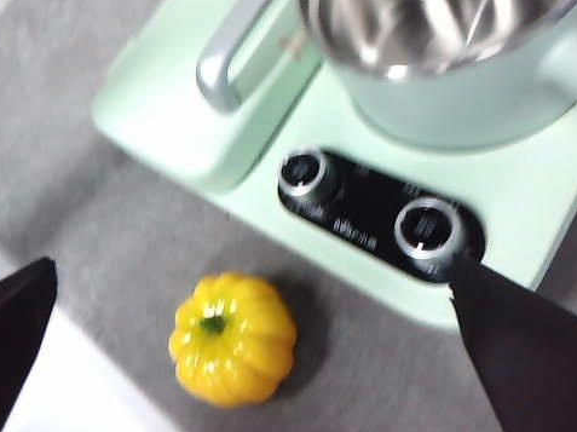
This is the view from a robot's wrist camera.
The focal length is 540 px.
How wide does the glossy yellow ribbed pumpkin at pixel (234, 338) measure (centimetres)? 7.5
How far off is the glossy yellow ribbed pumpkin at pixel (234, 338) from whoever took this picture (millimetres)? 328
